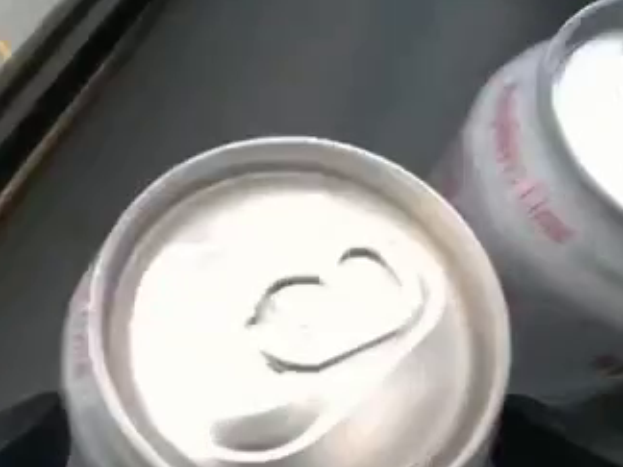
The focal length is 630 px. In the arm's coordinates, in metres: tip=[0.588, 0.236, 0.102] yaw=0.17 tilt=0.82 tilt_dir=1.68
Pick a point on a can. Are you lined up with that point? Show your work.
Can: at (285, 366)
Spot straight below the gripper: (289, 427)
Offset right in the image ≈ -0.005 m
Offset up in the image ≈ 0.002 m
Image right, in the arm's axes = (cos(yaw), sin(yaw)) = (cos(0.17), sin(0.17)) = (0.986, 0.169)
Image up, in the arm's axes = (-sin(yaw), cos(yaw)) = (-0.169, 0.986)
Move = offset right × image right + offset up × image up = -0.005 × (0.986, 0.169) + 0.002 × (-0.169, 0.986) = (-0.005, 0.001) m
Target = tip + move = (0.588, 0.236) + (-0.005, 0.001) = (0.583, 0.237) m
Distance to move = √((-0.005)² + 0.001²) = 0.005 m
Lined up (within 0.02 m)? 0.005 < 0.02, so yes
